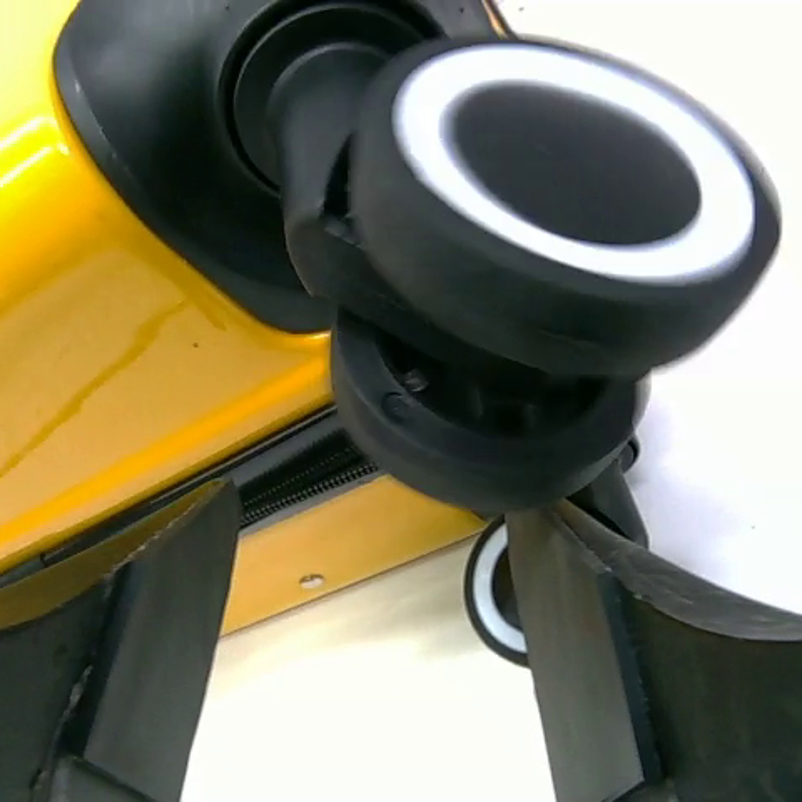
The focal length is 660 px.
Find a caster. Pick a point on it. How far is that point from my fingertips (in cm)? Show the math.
Where the fingertips would meet: at (371, 491), depth ~ 14.9 cm
Caster: at (488, 583), depth ~ 22.8 cm
Ahead = object depth - fingertip depth = 22.8 - 14.9 = 7.9 cm
Right of the fingertips ~ 3.8 cm
Down from the fingertips ~ 4.2 cm
Straight-line distance = sqrt(ahead**2 + right**2 + down**2) = sqrt(7.9**2 + 3.8**2 + 4.2**2) = 9.7 cm
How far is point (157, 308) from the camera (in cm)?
13.7
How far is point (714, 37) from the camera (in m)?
0.350
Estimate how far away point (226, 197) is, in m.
0.130
